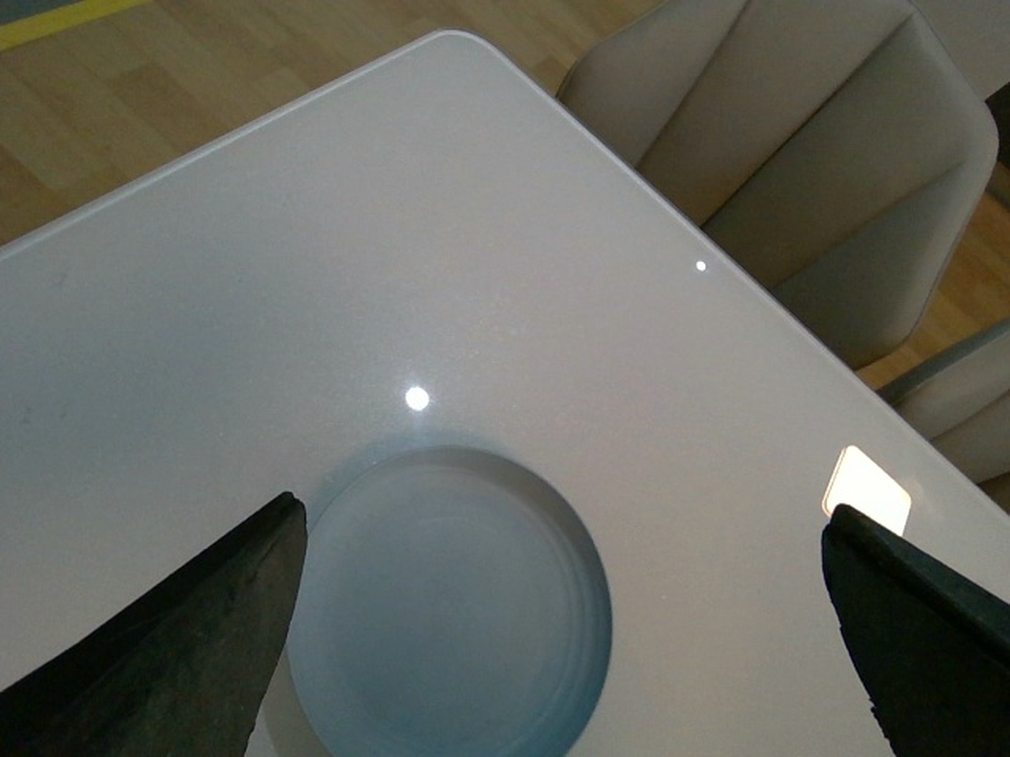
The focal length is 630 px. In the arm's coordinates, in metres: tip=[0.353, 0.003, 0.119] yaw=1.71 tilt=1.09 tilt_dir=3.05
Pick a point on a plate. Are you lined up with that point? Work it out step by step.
Plate: pixel (448, 606)
Spot straight below the gripper: (283, 672)
Gap right in the picture ≈ 0.088 m
Gap up in the picture ≈ 0.040 m
Picture right, in the arm's axes = (cos(yaw), sin(yaw)) = (cos(1.71), sin(1.71)) = (-0.139, 0.990)
Picture up, in the arm's axes = (-sin(yaw), cos(yaw)) = (-0.990, -0.139)
Move = gap right × picture right + gap up × picture up = 0.088 × (-0.139, 0.990) + 0.040 × (-0.990, -0.139) = (-0.052, 0.082) m
New position = tip + move = (0.353, 0.003) + (-0.052, 0.082) = (0.301, 0.085) m
Length of the move = √((-0.052)² + 0.082²) = 0.097 m
Lined up (within 0.02 m)? 0.097 ≥ 0.02, so no
